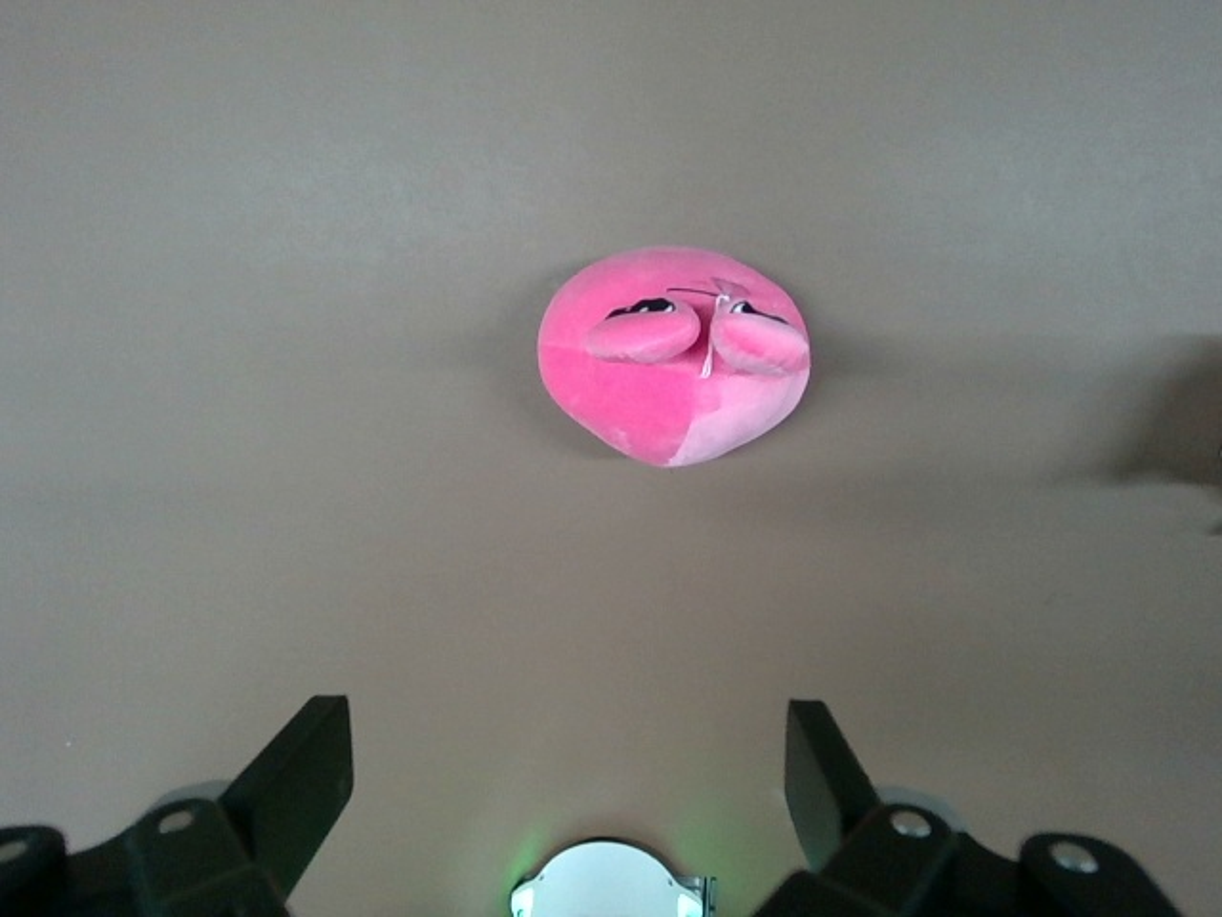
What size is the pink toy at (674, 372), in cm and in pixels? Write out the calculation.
Actual span ≈ 13.8 cm
Edge pixels: (674, 247), (674, 465)
Apparent span = 465 - 247 = 218 px
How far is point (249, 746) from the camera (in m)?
0.672
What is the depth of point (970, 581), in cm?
58.6
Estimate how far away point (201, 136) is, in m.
0.532
